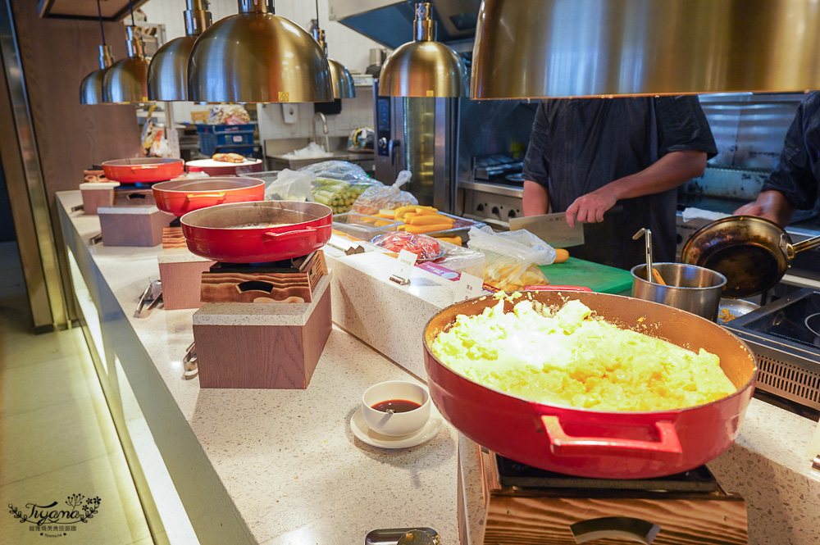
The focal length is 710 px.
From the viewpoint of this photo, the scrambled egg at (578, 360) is 80.7 cm away.
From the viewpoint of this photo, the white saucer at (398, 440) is 111.2 cm away.
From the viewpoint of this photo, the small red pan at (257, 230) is 124.7 cm away.
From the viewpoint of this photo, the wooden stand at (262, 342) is 126.8 cm away.
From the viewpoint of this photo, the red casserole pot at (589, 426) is 65.7 cm away.
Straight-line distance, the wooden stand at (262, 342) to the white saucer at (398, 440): 32.2 cm.
